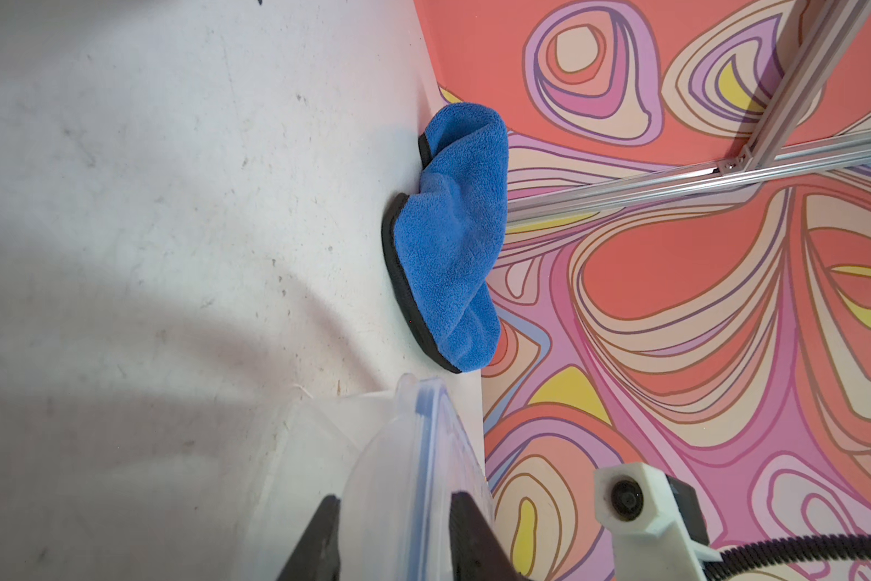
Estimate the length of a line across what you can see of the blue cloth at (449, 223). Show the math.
Physical size ≈ 22.2 cm
Endpoints: (443, 356), (456, 103)
Size in pixels = sqrt((456 - 443)^2 + (356 - 103)^2) = 253 px
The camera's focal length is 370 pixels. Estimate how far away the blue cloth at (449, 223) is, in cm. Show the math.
Depth = focal length * physical size / size in pixels = 370 * 22.2 / 253 = 32.5 cm
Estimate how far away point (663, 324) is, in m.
0.56
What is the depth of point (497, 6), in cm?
43.5
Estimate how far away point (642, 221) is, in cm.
64.0
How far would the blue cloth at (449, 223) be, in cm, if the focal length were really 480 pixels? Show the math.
Depth = focal length * physical size / size in pixels = 480 * 22.2 / 253 = 42.1 cm
